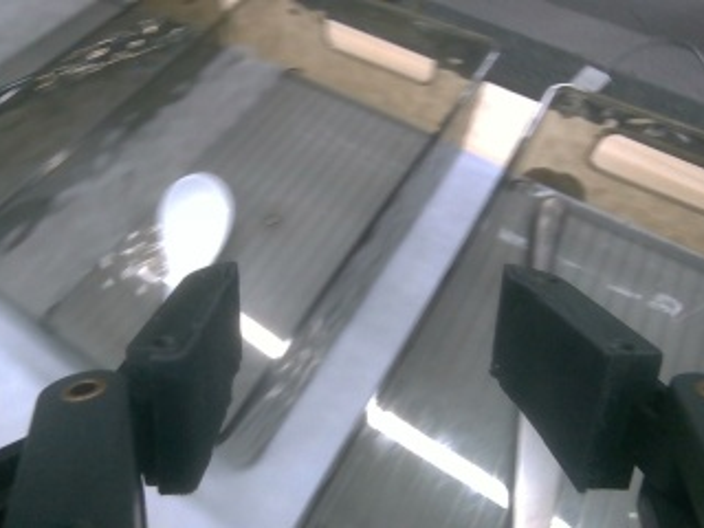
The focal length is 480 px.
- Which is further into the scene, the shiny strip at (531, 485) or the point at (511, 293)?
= shiny strip at (531, 485)
